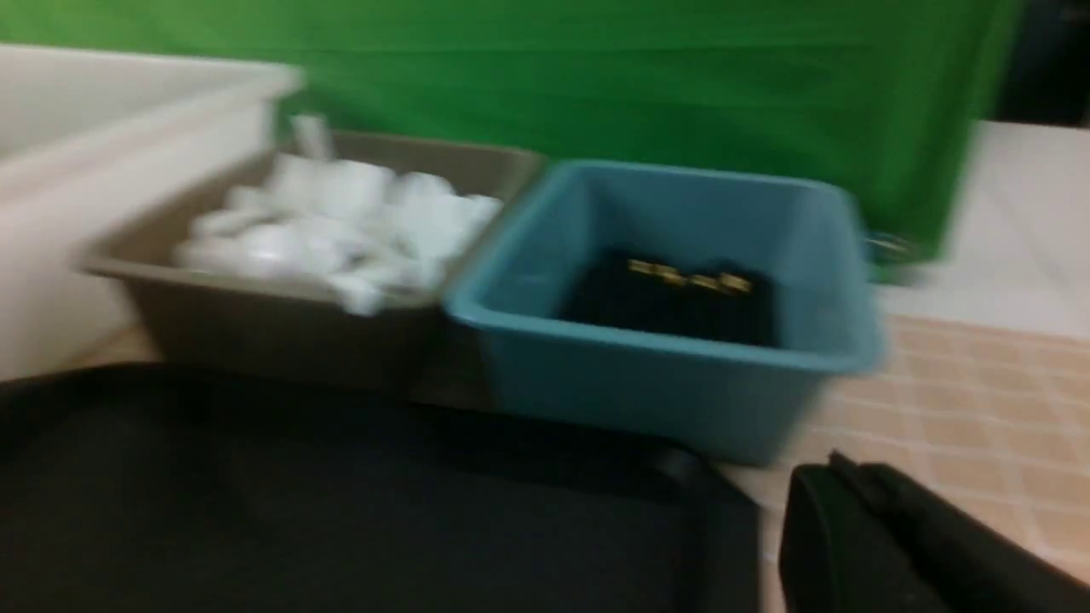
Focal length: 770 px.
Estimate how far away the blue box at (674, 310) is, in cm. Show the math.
Actual size ≈ 23.4 cm
Endpoints: (453, 288), (879, 332)
Size in pixels = √((879 - 453)² + (332 - 288)²) = 428 px
Distance from the camera = focal length · actual size / size in pixels = 770 · 23.4 / 428 = 42.1 cm
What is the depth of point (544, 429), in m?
0.447
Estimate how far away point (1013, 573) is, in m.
0.085
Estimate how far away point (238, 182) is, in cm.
58.1
